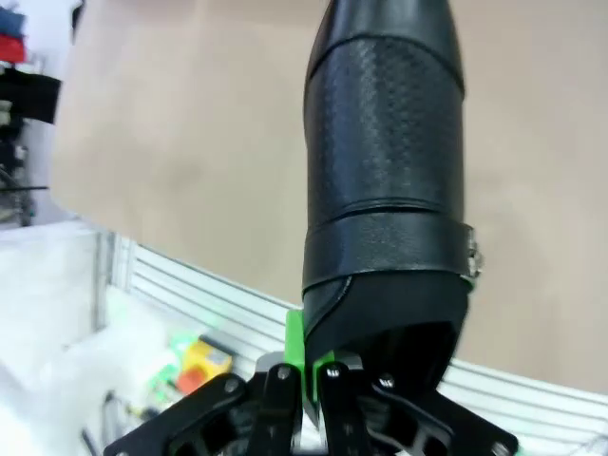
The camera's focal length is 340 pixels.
[request] Pick the farther one: pixel x=512, y=130 or pixel x=237, y=55.
[reply] pixel x=237, y=55
[request] Pick the farther one: pixel x=31, y=209 or pixel x=517, y=85.
[reply] pixel x=31, y=209
[request] Estimate how far from the lens pixel x=336, y=108 is. In inches, please. Number only.
[reply] 4.9
[request] depth of pixel x=378, y=309
In inches, please. Number only.
[reply] 4.3
[request] Kindly provide the distance between pixel x=512, y=130 and pixel x=336, y=108. In inches, please. Number only.
[reply] 9.6
